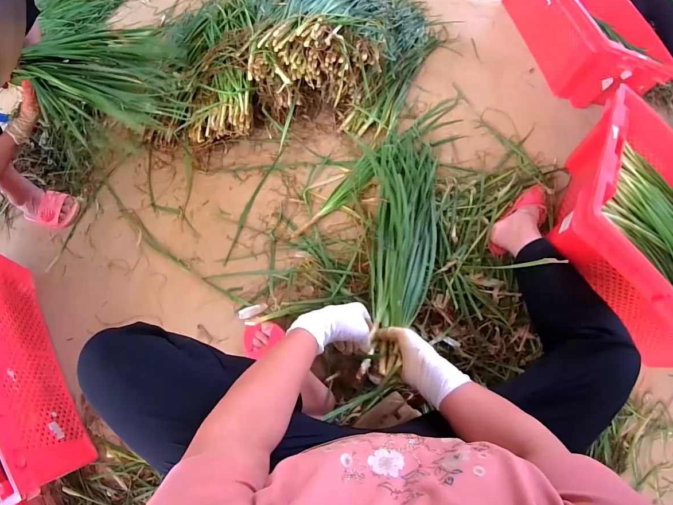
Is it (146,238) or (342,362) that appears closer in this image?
(342,362)

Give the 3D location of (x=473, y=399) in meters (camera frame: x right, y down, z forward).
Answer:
(0.177, 0.191, 0.405)

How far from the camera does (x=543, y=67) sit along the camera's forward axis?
0.894m

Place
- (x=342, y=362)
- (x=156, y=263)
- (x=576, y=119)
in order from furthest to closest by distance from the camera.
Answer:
1. (x=576, y=119)
2. (x=156, y=263)
3. (x=342, y=362)

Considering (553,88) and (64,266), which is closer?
(64,266)

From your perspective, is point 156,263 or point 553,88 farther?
point 553,88

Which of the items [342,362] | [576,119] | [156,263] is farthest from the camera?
[576,119]

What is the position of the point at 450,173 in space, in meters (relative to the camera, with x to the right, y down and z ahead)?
(0.266, -0.186, 0.784)

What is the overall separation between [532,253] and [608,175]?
0.691 feet

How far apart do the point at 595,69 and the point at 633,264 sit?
65.0 cm

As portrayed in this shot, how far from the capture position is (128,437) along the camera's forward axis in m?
0.361

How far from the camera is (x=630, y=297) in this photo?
0.520 metres

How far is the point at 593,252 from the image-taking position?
0.507m

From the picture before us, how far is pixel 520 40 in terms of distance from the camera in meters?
0.948

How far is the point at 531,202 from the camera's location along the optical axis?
2.316 ft

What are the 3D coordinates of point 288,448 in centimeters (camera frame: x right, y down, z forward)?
(-6.0, 23.4, 37.4)

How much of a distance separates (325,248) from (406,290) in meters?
0.207

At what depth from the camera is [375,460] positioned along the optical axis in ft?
0.862

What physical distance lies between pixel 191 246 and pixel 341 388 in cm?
43.6

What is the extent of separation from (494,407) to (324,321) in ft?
0.821

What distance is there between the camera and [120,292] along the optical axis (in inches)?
28.09

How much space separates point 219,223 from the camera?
2.445 ft

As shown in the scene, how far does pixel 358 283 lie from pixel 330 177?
0.251 meters
